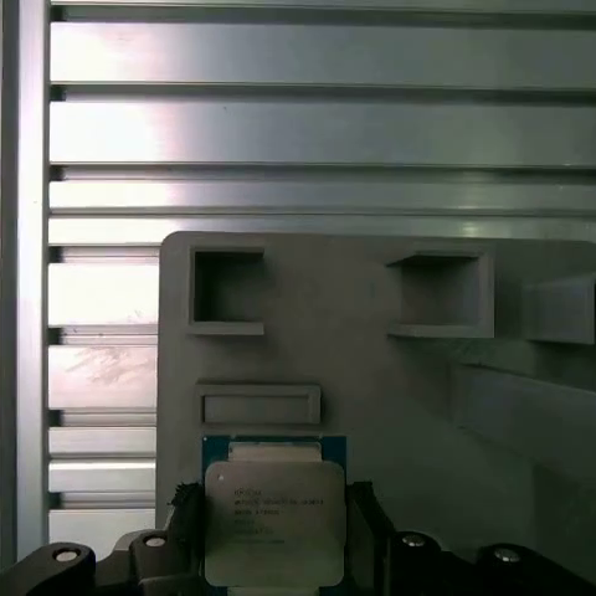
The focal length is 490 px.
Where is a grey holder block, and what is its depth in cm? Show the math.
Pixel: (587, 309)
Opposite edges: (582, 276), (582, 343)
Apparent span = 343 - 276 = 67 px
True span ≈ 2.8 cm
Distance = focal length * true span / apparent span = 490 * 2.8 / 67 = 20.5 cm
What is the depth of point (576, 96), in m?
0.25
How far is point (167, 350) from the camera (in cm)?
23.4
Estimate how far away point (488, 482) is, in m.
0.24
